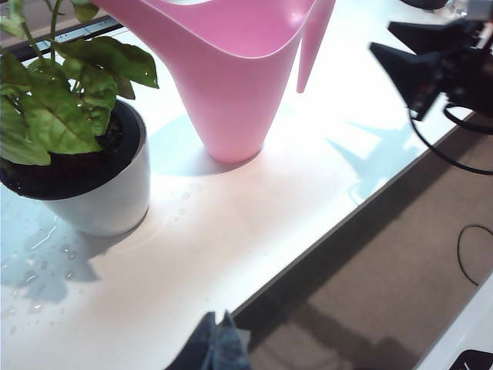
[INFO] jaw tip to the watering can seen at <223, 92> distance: 28.2 cm
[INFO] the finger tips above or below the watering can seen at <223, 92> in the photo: below
